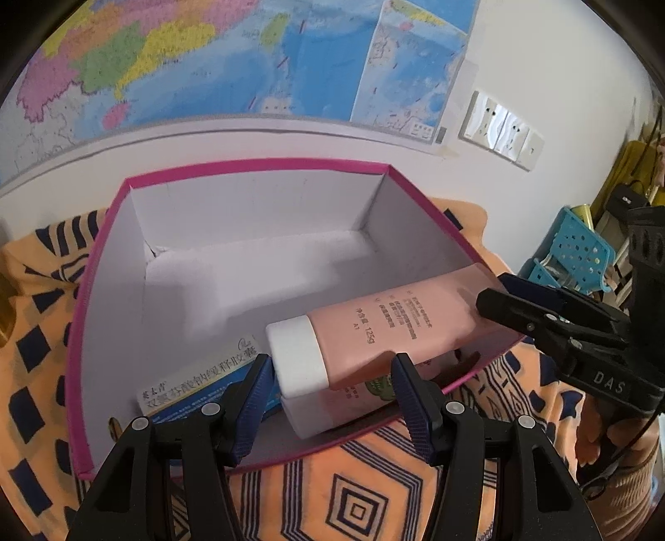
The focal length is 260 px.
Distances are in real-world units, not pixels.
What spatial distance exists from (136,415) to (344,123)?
13.90 inches

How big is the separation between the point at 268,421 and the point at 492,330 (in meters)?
0.172

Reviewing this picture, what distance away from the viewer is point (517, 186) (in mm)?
410

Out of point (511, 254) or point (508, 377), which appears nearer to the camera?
point (508, 377)

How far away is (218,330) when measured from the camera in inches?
8.41

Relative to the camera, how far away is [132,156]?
0.190 meters

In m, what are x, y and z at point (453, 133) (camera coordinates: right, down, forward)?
(0.177, -0.236, 0.295)

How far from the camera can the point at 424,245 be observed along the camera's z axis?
9.96 inches

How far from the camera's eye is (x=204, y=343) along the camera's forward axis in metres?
0.202

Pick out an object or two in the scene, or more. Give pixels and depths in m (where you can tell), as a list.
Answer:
- white printed carton [315, 410]
- pink tube [390, 320]: 0.131 m
- flat blue-and-white carton [199, 380]: 0.156 m

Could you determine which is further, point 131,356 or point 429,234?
point 429,234

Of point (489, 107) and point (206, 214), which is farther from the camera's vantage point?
point (489, 107)

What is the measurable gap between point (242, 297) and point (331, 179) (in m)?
0.159

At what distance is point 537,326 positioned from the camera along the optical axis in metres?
0.105

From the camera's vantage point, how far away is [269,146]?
0.825 feet

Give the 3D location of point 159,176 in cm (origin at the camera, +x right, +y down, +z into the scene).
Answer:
(-16.3, -10.9, 18.0)

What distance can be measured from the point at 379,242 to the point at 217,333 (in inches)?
8.82

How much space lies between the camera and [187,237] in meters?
0.247
